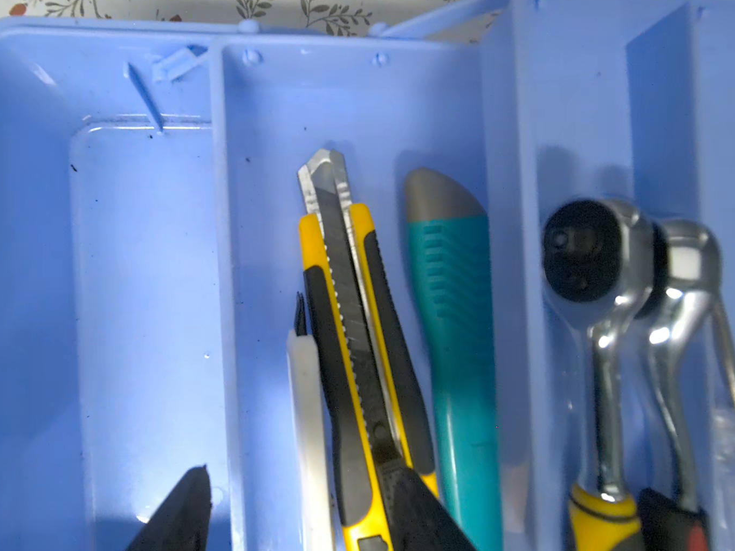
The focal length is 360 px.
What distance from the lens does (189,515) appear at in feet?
0.23

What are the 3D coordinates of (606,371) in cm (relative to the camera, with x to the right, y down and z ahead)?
(6.8, 2.7, 12.0)

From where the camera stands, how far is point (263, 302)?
137mm

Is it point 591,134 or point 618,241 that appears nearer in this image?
point 618,241

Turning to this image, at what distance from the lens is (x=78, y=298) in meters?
0.17

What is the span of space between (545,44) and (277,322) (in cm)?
12.8

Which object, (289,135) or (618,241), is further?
(289,135)

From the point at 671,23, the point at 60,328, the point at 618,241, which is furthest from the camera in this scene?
the point at 60,328

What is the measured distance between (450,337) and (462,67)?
9.5 cm

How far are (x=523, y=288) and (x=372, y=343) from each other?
0.176 ft

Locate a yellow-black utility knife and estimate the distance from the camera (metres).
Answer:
[356, 359], 0.134 metres

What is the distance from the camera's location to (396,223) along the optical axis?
0.506 ft

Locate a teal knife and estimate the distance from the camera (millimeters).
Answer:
[454, 325], 147 millimeters

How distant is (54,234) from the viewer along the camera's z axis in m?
0.16

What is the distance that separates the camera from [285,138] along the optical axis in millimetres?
141

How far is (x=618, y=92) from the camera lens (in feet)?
0.47

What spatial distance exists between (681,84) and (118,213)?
0.24 metres

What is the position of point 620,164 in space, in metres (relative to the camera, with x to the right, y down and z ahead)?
(0.085, -0.036, 0.144)

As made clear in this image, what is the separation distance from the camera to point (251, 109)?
13.6 centimetres
